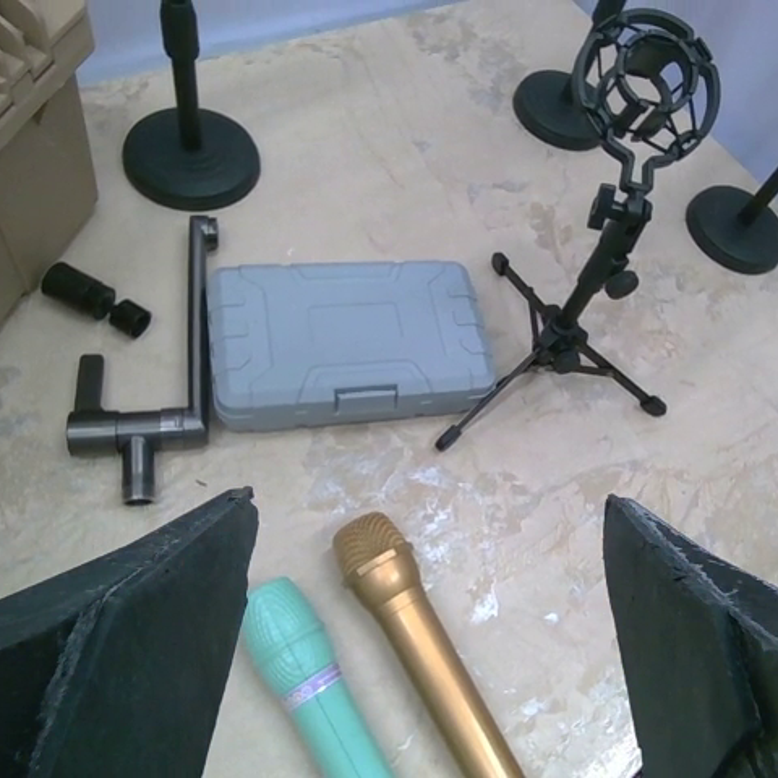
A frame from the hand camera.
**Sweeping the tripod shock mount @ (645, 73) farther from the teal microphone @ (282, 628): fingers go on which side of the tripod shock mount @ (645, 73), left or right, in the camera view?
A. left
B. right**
A. left

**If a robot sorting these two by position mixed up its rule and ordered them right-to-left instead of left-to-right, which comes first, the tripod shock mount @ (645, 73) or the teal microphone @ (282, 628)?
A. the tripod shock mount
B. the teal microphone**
A. the tripod shock mount

